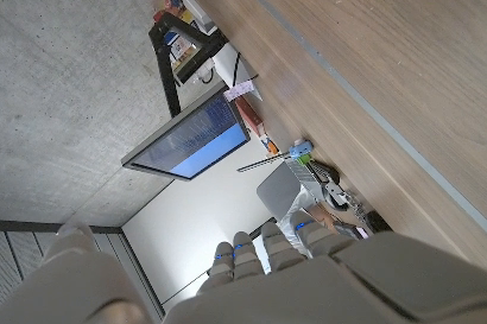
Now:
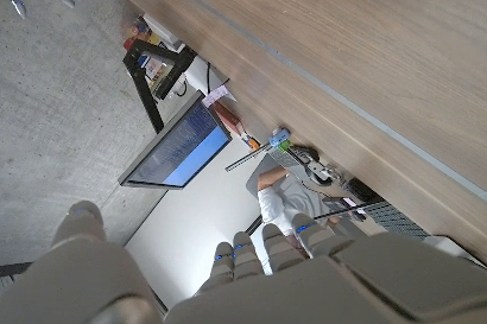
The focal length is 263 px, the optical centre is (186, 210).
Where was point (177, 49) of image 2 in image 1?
[208, 31]
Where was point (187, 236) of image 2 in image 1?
[187, 228]
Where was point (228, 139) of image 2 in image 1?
[246, 139]
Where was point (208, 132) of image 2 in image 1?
[226, 127]
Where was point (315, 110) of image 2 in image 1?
[348, 130]
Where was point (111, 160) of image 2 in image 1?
[122, 136]
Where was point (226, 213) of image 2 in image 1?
[231, 213]
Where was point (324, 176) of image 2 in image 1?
[341, 200]
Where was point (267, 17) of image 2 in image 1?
[316, 7]
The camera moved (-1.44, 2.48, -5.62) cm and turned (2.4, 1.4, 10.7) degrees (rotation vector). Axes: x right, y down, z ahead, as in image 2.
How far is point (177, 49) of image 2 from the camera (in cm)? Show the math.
In image 1: (208, 31)
Lens distortion: small, but non-square pixels can throw off triangulation
Depth ≈ 92.4 cm
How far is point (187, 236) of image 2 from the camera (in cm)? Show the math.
In image 1: (187, 228)
Lens distortion: small
With the camera's turn undone = (187, 228) rotated by (-2.4, -1.4, -10.7) degrees = (185, 239)
Shift in y = 239 - 236 = 3 px, too small to triangulate
Depth ≈ 268.3 cm
